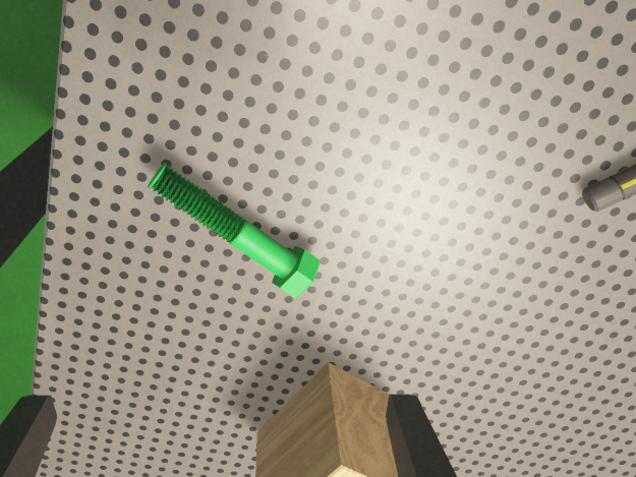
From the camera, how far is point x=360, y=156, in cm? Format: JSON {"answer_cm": 19.8}
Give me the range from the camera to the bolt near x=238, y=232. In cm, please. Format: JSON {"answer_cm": 19.6}
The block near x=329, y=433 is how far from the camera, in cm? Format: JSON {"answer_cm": 22.1}
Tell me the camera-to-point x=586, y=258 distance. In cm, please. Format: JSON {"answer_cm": 23.1}
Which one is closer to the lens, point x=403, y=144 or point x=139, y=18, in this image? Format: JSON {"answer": "point x=139, y=18"}
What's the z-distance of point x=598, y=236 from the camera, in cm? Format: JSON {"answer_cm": 22.6}
